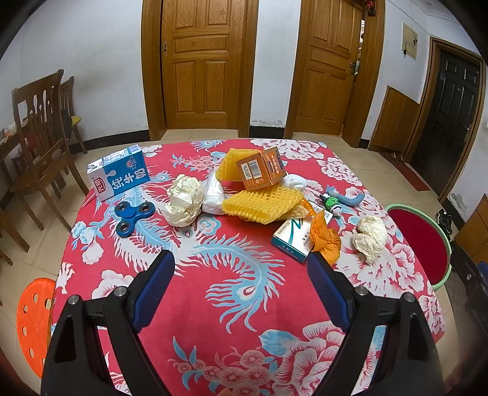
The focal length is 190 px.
Query: If air were blown at the blue fidget spinner from the outside inward toward the photo's middle, which way would the blue fidget spinner be pushed, left or right?
a: right
b: left
Result: a
Query: Suppose the blue fidget spinner moved straight down the image without any sideways drift. Would it end up in the right half of the frame?
a: yes
b: no
Result: b
